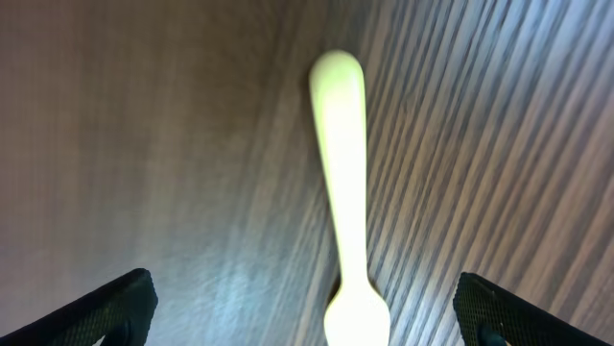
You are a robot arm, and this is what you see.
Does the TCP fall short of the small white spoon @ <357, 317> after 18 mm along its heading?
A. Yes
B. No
A

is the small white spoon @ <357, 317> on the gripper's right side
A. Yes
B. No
A

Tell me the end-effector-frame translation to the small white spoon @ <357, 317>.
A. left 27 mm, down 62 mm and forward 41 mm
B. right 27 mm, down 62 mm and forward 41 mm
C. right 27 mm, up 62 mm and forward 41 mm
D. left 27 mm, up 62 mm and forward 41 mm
B

